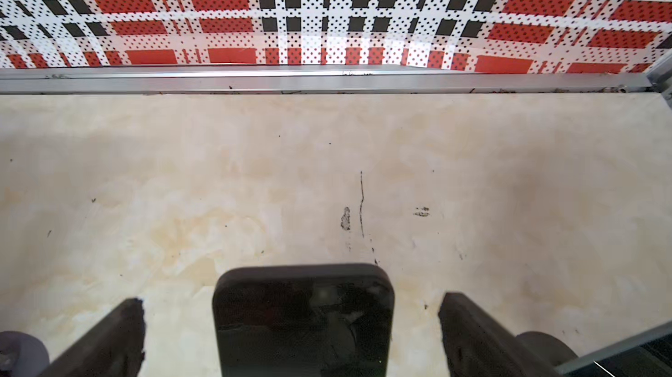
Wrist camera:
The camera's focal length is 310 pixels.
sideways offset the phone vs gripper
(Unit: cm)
Right: 0.5 cm

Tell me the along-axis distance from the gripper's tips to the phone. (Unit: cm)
1.6 cm

